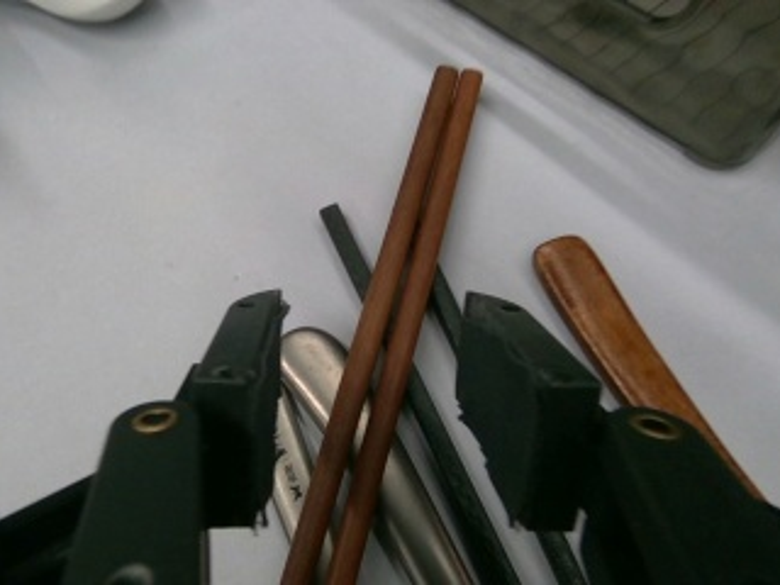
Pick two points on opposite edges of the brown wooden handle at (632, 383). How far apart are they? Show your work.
Real size ≈ 1.4 cm
Edge pixels: (615, 396), (663, 363)
Size in pixels = √((663 − 615)² + (396 − 363)²) = 58 px
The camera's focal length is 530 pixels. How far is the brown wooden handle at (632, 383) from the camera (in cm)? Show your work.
Distance from the camera = focal length × real size ÷ size in pixels = 530 × 1.4 ÷ 58 = 12.8 cm
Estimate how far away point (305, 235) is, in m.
0.163
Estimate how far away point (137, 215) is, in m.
0.174
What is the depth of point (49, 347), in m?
0.155
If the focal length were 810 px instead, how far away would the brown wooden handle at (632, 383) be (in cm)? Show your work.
Distance from the camera = focal length × real size ÷ size in pixels = 810 × 1.4 ÷ 58 = 19.6 cm
